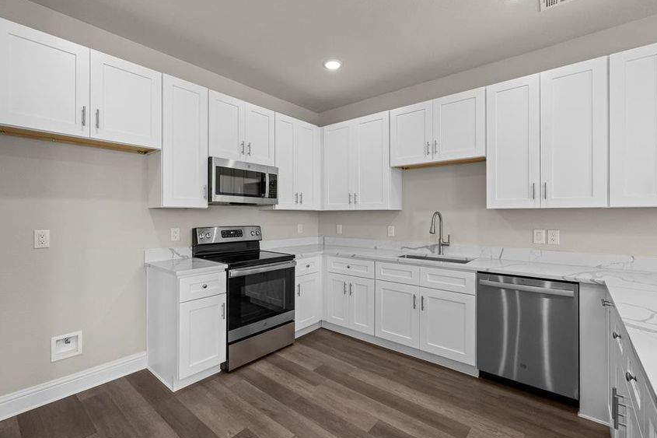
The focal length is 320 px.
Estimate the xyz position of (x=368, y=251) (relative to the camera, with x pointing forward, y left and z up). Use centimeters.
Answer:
(348, -43, -36)

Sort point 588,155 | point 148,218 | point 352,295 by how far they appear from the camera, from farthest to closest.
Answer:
point 352,295 > point 148,218 > point 588,155

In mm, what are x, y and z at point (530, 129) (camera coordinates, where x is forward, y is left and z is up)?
(2464, -1564, 692)

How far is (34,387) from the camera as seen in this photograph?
211 centimetres

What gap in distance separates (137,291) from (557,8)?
3.79 m

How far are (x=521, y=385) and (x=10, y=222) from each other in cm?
371

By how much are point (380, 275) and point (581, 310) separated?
1520 millimetres

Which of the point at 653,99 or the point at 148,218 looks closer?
the point at 653,99

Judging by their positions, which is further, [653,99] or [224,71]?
[224,71]

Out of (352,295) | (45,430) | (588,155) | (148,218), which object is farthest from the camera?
(352,295)

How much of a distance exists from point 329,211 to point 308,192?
0.63 metres

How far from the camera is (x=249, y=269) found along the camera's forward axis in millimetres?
2692

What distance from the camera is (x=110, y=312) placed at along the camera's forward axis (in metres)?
2.47

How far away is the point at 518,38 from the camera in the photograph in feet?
8.36

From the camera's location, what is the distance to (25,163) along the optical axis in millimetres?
2080

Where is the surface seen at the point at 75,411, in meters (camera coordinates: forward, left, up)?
(2.07, 1.67, -1.27)

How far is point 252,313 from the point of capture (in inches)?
109

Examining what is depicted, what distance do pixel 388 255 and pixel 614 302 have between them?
5.97 feet

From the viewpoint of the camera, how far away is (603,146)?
2184 millimetres

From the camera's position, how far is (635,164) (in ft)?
6.85

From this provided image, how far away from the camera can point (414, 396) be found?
228 cm

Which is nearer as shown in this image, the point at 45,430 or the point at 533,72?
the point at 45,430

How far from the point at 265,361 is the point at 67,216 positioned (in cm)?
192
